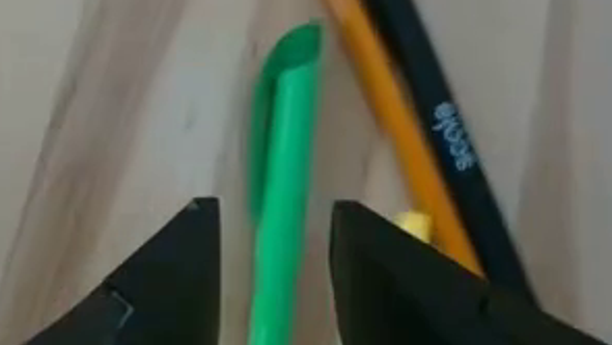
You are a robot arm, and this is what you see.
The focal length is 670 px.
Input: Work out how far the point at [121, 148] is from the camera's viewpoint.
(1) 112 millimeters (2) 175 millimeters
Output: 2
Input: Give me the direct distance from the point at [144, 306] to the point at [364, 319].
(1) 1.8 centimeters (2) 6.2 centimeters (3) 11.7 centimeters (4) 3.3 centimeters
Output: 4
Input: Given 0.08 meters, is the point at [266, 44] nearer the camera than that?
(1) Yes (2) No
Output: 2
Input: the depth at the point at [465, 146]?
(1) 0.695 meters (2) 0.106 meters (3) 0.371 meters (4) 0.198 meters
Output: 4
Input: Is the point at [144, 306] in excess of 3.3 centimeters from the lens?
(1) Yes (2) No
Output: 1
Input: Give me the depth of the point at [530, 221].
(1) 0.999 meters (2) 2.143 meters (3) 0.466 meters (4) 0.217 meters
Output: 4
